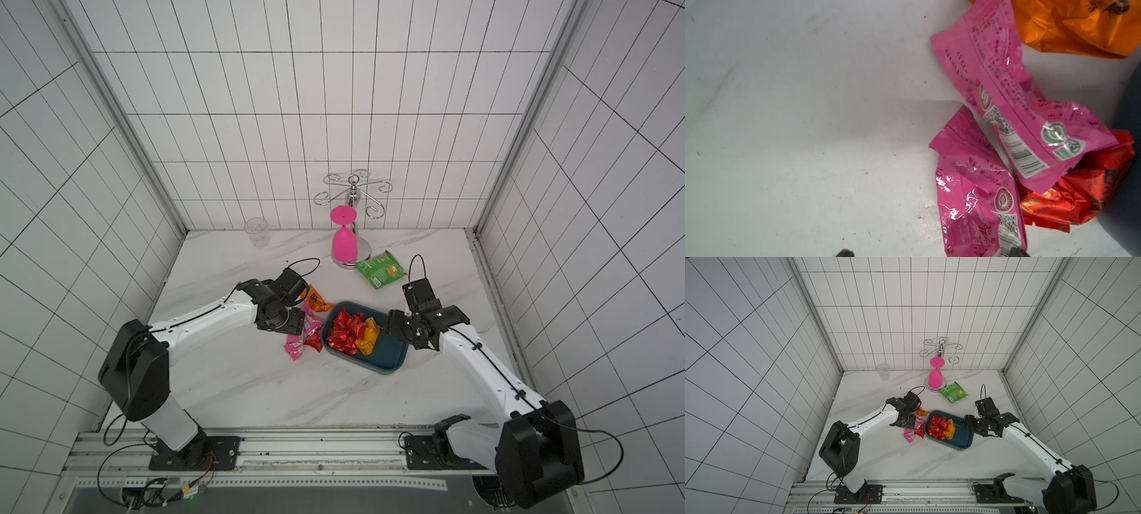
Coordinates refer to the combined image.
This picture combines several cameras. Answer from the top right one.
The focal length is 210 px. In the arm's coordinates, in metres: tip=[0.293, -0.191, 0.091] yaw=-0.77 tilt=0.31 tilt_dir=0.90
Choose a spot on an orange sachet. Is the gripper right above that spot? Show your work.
Orange sachet: at (1054, 3)
Where the gripper would land: (922, 188)
Error right in the image ≈ 0.075 m
Error up in the image ≈ 0.114 m
Image right, in the arm's axes = (cos(yaw), sin(yaw)) = (cos(-0.77), sin(-0.77)) = (0.718, -0.696)
Image up, in the arm's axes = (-sin(yaw), cos(yaw)) = (0.696, 0.718)
Move = error right × image right + error up × image up = 0.075 × (0.718, -0.696) + 0.114 × (0.696, 0.718) = (0.133, 0.030) m
New position = tip + move = (0.293, -0.191) + (0.133, 0.030) = (0.426, -0.161) m
Distance to move = √(0.133² + 0.030²) = 0.136 m
Lined up (within 0.02 m)? 0.136 ≥ 0.02, so no
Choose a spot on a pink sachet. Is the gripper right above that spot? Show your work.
Pink sachet: at (1015, 102)
Where the gripper would land: (922, 188)
Error right in the image ≈ 0.048 m
Error up in the image ≈ 0.064 m
Image right, in the arm's axes = (cos(yaw), sin(yaw)) = (cos(-0.77), sin(-0.77)) = (0.718, -0.696)
Image up, in the arm's axes = (-sin(yaw), cos(yaw)) = (0.696, 0.718)
Move = error right × image right + error up × image up = 0.048 × (0.718, -0.696) + 0.064 × (0.696, 0.718) = (0.079, 0.013) m
New position = tip + move = (0.293, -0.191) + (0.079, 0.013) = (0.372, -0.178) m
Distance to move = √(0.079² + 0.013²) = 0.080 m
Lined up (within 0.02 m)? 0.080 ≥ 0.02, so no
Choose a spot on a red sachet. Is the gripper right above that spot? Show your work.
Red sachet: at (1070, 200)
Where the gripper would land: (922, 188)
Error right in the image ≈ 0.092 m
Error up in the image ≈ 0.007 m, after correcting for the viewing angle (in raw pixels, the point is below the landing spot)
Image right, in the arm's axes = (cos(yaw), sin(yaw)) = (cos(-0.77), sin(-0.77)) = (0.718, -0.696)
Image up, in the arm's axes = (-sin(yaw), cos(yaw)) = (0.696, 0.718)
Move = error right × image right + error up × image up = 0.092 × (0.718, -0.696) + 0.007 × (0.696, 0.718) = (0.071, -0.059) m
New position = tip + move = (0.293, -0.191) + (0.071, -0.059) = (0.364, -0.250) m
Distance to move = √(0.071² + (-0.059)²) = 0.092 m
Lined up (within 0.02 m)? 0.092 ≥ 0.02, so no
